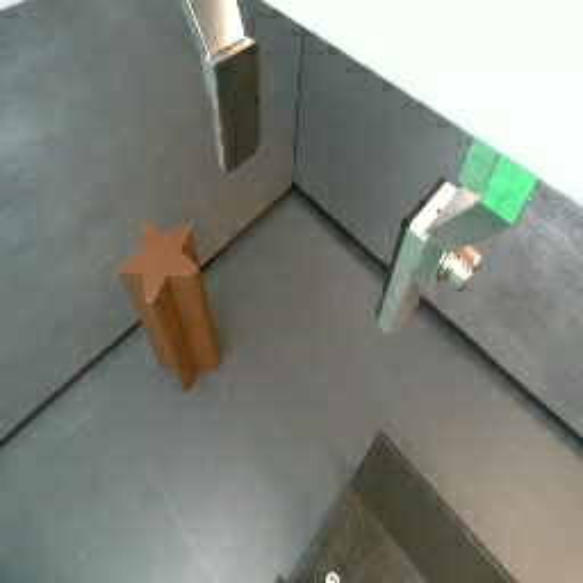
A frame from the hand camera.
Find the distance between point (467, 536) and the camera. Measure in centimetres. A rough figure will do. about 22 cm
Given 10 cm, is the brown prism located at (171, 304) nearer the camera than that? no
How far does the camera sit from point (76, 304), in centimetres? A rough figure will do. about 30 cm
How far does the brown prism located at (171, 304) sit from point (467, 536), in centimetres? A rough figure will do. about 22 cm
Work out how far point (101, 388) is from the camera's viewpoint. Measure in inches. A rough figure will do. about 12 in
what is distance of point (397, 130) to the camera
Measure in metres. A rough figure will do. about 0.34 m
